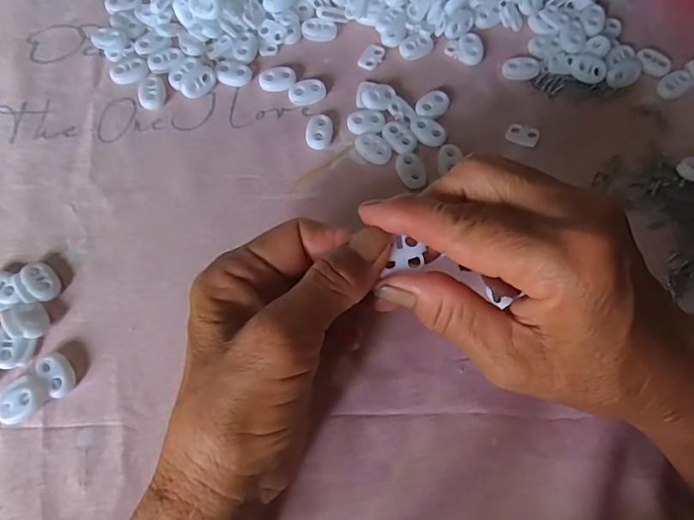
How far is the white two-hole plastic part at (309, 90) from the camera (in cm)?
30.9
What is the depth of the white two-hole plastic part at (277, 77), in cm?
31.1
